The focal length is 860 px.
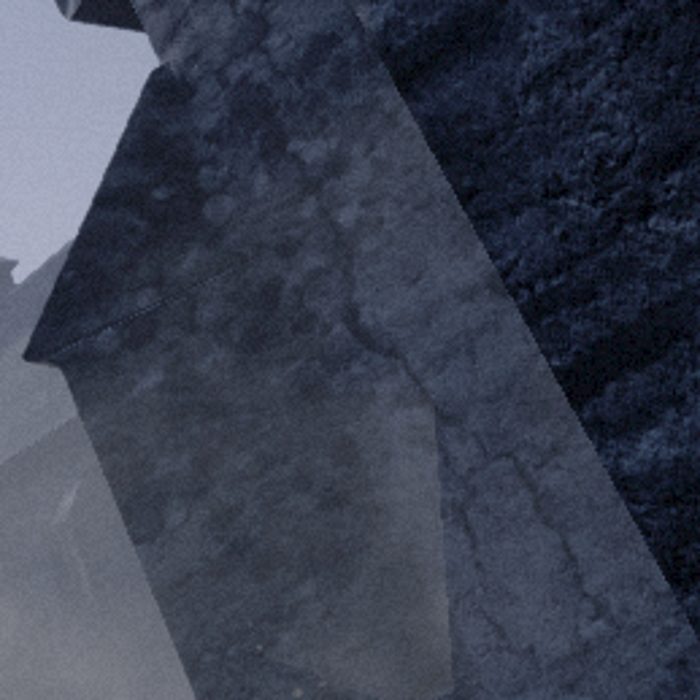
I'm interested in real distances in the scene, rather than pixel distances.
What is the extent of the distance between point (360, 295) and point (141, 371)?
130 centimetres

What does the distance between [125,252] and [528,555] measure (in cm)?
270

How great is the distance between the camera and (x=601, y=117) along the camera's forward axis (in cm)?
132

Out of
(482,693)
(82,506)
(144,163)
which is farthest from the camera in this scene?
(82,506)

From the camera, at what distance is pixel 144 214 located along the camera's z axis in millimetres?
4983

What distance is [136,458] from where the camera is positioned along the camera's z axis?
16.0 feet

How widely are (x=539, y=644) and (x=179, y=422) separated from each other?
7.05 ft

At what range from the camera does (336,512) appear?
4.87 metres

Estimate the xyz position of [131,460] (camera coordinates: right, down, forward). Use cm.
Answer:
(-117, 55, 488)

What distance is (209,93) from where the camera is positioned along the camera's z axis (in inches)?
194

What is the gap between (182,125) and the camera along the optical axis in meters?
5.02

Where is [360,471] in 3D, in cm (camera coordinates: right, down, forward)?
(6, 61, 484)

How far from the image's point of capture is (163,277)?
16.4 ft

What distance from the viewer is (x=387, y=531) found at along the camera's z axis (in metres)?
4.82

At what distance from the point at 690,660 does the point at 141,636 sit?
67.7ft

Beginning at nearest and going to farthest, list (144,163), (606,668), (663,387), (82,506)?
1. (663,387)
2. (606,668)
3. (144,163)
4. (82,506)

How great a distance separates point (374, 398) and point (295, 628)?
48.5 inches

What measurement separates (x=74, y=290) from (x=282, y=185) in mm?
1310

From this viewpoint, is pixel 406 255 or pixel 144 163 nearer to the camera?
pixel 406 255

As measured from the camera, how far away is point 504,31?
54.2 inches

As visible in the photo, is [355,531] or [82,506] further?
[82,506]

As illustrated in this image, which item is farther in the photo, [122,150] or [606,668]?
[122,150]

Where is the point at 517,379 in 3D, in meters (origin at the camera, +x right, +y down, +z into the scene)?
(0.81, 0.12, 4.24)
